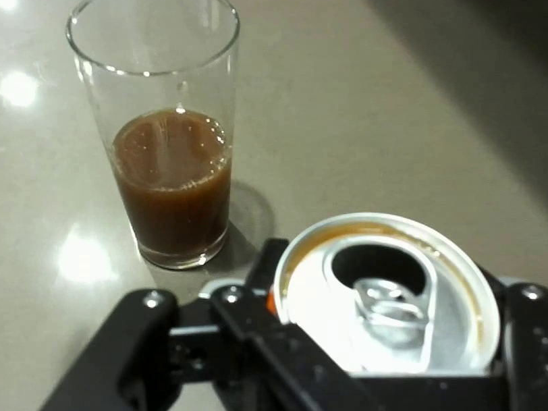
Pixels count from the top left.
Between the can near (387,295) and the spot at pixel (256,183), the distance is 9.2 inches.
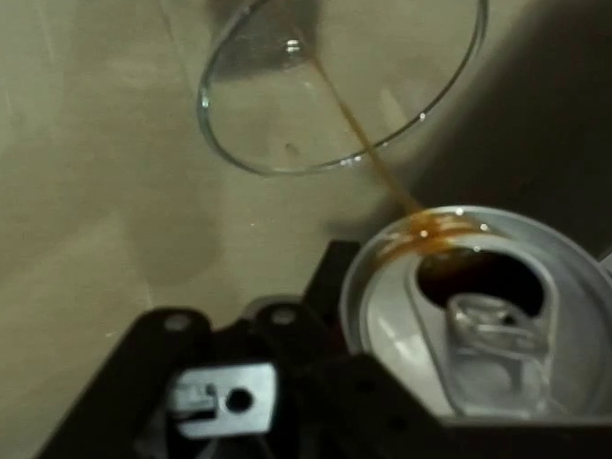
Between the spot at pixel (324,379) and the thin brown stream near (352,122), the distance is 4.2 inches.
